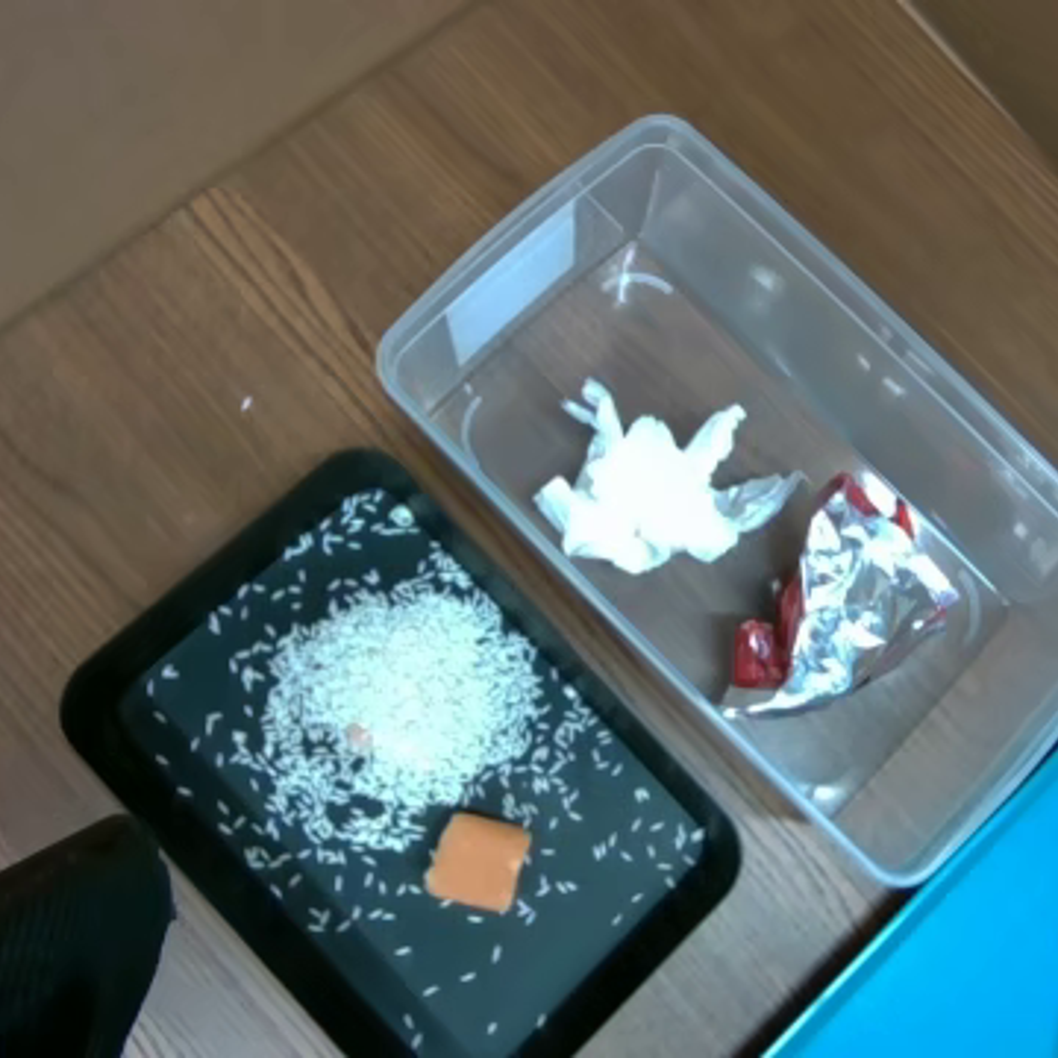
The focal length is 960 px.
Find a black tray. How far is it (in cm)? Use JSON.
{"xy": [536, 968], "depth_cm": 44.7}
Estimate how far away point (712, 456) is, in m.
0.466
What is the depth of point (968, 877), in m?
0.475
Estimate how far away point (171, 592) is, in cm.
44.7
